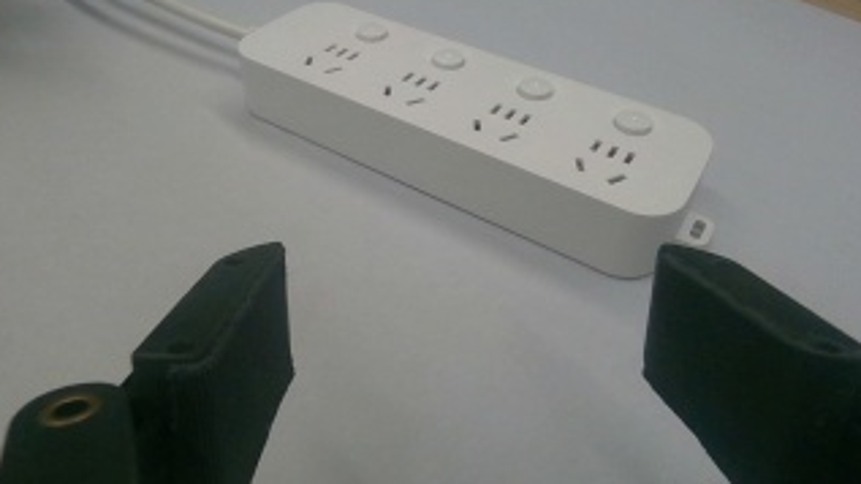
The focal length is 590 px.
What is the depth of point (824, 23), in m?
0.37
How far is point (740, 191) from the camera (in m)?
0.25
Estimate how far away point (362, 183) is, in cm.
24.7
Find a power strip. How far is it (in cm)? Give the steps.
Location: (482, 129)
Edge pixels: (241, 60), (689, 210)
Apparent size = sqrt((689 - 241)^2 + (210 - 60)^2) = 472 px
Physical size: about 19.1 cm
Distance = focal length * physical size / apparent size = 590 * 19.1 / 472 = 23.9 cm
